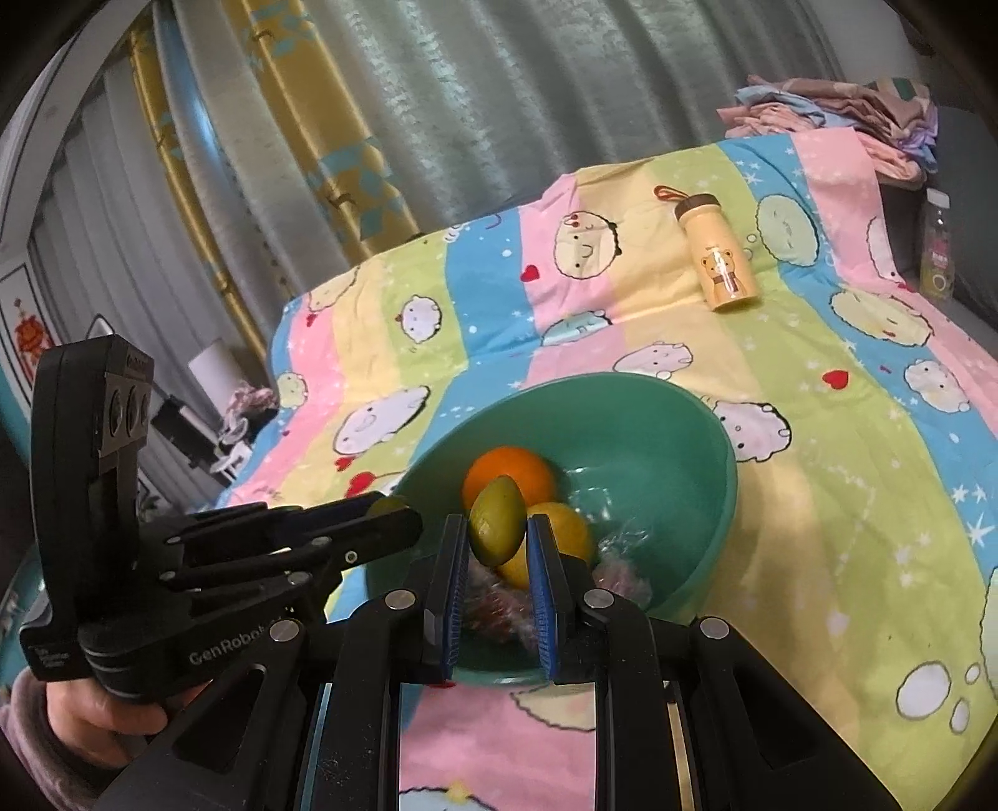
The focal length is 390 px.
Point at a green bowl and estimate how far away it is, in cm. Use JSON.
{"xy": [639, 454], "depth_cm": 24.8}
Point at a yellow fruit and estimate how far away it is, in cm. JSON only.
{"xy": [497, 519], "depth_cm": 11.7}
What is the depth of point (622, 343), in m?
0.42
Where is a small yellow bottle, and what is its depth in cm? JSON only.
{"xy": [725, 277], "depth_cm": 35.3}
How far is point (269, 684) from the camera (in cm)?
4.9
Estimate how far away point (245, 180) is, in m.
0.80
